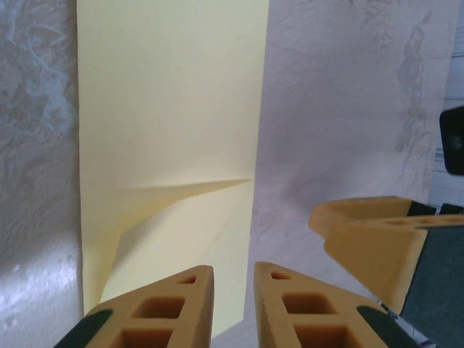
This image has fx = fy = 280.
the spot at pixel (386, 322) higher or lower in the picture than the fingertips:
lower
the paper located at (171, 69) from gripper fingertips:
86 mm
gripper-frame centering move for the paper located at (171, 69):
left 26 mm, then up 59 mm
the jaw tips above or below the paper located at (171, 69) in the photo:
below
